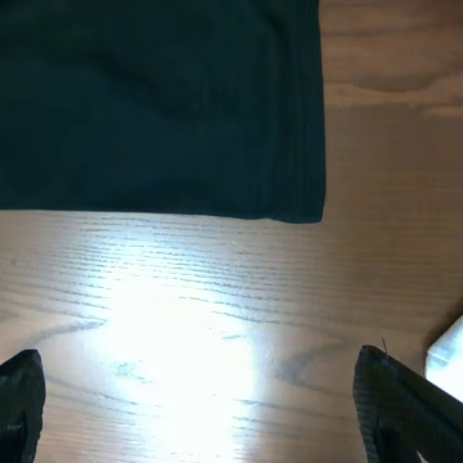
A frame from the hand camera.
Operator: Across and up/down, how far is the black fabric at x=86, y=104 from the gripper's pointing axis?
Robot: Left 81 millimeters, up 28 millimeters.
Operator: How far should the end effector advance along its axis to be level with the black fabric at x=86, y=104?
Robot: ~244 millimeters.
